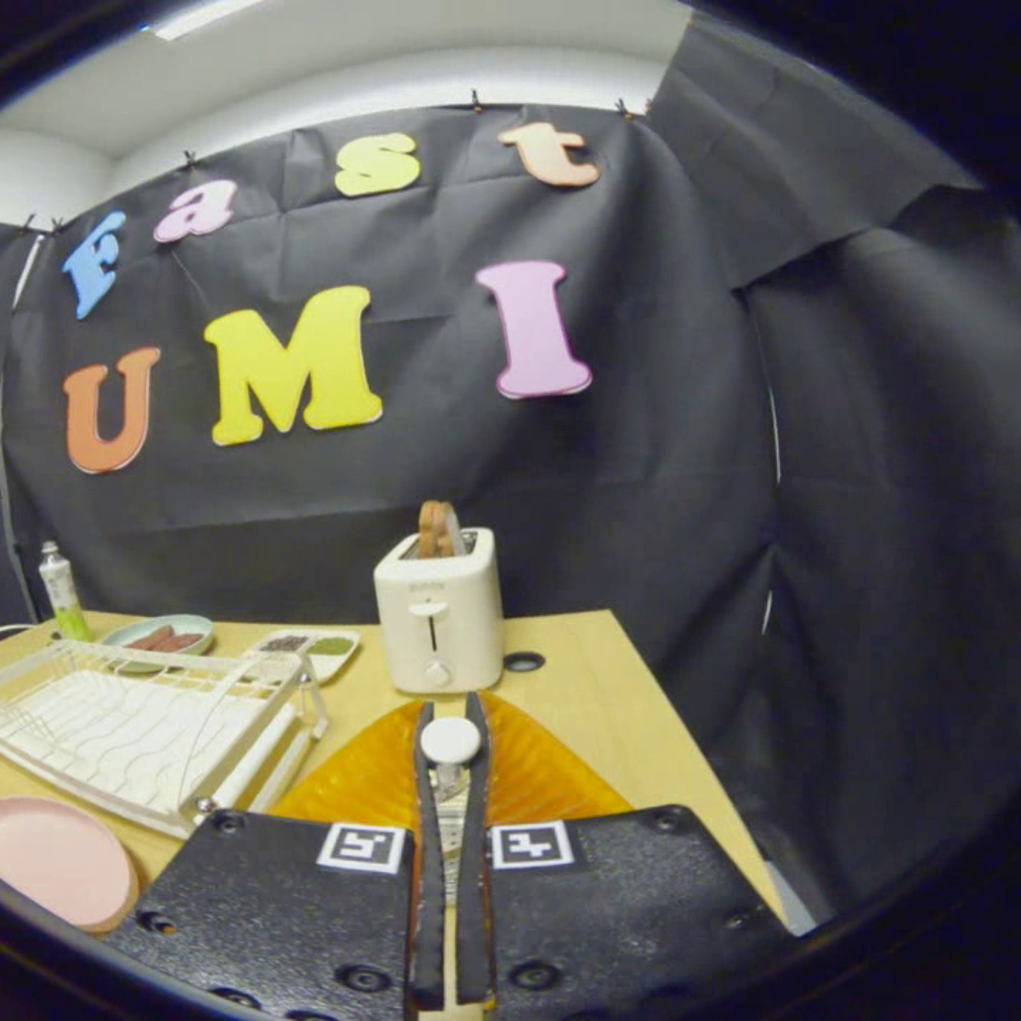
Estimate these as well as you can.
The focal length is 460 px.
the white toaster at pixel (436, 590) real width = 126 millimetres
